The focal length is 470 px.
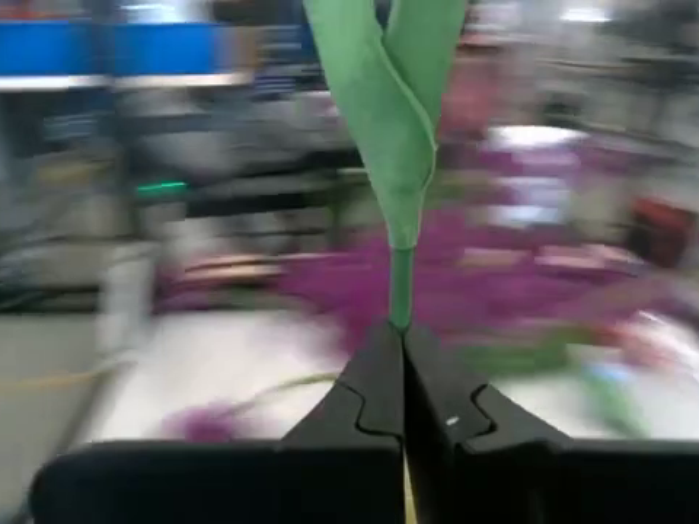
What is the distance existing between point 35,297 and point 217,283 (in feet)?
0.839

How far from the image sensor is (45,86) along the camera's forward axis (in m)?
1.902

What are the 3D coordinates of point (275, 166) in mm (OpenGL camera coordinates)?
(-156, 202, -1004)

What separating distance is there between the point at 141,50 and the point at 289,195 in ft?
4.789

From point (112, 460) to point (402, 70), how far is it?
0.281 ft

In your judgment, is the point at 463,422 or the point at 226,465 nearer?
the point at 226,465

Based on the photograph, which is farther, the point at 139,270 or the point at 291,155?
the point at 291,155

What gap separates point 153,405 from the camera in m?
0.498

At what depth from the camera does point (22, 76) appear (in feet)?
6.128

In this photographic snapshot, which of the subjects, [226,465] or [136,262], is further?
[136,262]

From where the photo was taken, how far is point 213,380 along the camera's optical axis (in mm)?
535

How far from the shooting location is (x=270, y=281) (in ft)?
2.346

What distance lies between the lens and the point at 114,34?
0.497m

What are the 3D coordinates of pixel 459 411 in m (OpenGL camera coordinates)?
(0.015, -0.021, -0.066)

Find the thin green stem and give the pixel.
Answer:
[399,297]

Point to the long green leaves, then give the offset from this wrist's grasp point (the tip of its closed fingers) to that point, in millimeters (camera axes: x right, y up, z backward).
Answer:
(385, 88), offset (-4, 54, 13)

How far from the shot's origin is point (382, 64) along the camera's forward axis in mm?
94

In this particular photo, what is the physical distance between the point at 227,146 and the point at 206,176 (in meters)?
0.142

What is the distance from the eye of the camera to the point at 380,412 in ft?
0.213
